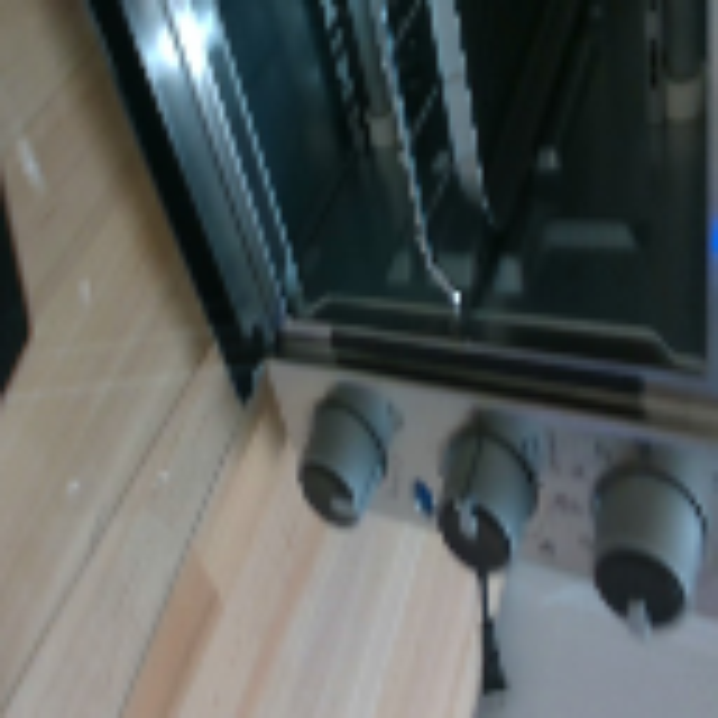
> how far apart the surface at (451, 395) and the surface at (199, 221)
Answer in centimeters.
They're about 10.5 cm apart.
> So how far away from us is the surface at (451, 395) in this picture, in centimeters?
The camera is 25.0 cm from the surface at (451, 395).
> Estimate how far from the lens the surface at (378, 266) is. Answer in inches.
I'd estimate 11.5 in.
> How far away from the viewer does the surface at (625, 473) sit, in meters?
The surface at (625, 473) sits about 0.229 m away.
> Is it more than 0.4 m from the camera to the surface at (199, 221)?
no
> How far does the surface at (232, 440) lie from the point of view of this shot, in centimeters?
Somewhere near 31.1 cm.
